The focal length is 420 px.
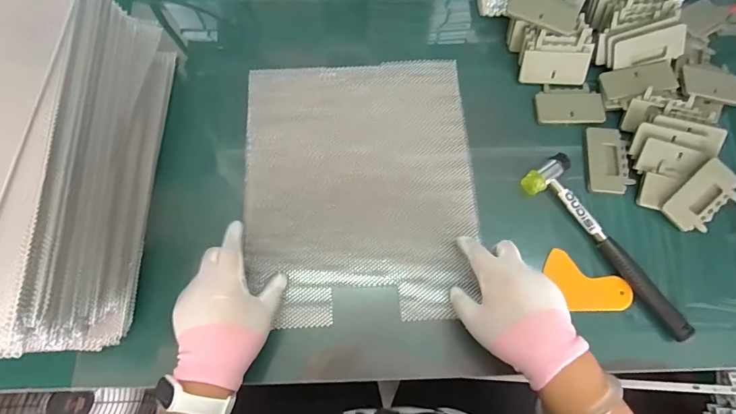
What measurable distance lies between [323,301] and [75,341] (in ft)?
0.770

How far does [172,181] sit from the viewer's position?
0.692 meters

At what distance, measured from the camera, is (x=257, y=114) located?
1.729 ft

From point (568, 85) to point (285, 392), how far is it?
0.617 m

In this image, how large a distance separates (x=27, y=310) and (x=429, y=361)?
1.257ft

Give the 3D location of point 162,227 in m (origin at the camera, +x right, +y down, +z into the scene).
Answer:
(-0.334, 0.033, 0.684)

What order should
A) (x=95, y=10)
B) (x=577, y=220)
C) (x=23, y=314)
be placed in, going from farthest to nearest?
(x=577, y=220), (x=95, y=10), (x=23, y=314)

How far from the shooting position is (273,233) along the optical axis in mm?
488

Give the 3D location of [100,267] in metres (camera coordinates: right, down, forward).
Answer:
(-0.260, 0.059, 0.410)

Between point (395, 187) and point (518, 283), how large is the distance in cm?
18.5

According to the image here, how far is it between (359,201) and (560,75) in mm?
310

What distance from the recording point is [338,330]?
514 millimetres

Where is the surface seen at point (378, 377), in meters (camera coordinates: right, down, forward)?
(0.012, 0.198, 0.491)

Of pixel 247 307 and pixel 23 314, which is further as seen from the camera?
pixel 247 307

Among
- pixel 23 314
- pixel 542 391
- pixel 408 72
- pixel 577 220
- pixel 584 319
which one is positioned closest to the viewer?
pixel 23 314

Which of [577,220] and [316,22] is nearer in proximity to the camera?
[577,220]

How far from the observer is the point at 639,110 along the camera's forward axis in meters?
0.526

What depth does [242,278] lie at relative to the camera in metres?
0.425

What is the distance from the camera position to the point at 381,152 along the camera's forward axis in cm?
53.5

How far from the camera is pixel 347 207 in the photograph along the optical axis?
514mm

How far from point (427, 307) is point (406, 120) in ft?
0.776

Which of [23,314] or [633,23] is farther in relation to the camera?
[633,23]

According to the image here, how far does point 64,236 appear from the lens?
0.362m
